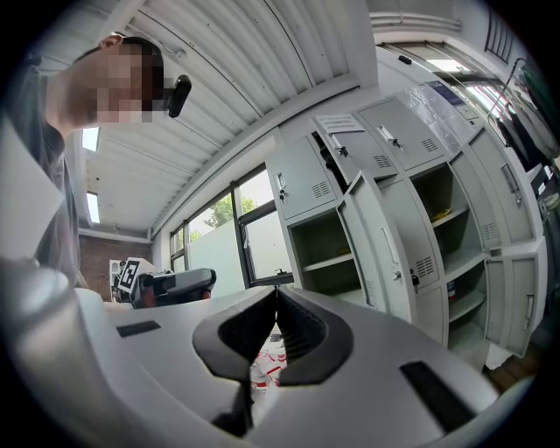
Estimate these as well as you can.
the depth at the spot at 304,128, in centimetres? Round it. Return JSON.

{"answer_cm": 126}

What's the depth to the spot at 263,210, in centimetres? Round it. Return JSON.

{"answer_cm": 160}

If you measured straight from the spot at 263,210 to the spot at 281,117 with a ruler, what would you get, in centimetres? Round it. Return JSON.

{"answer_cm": 114}

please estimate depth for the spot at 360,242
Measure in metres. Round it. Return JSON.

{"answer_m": 0.42}

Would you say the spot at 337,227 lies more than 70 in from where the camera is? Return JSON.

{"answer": false}

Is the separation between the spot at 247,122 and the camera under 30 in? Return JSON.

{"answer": false}

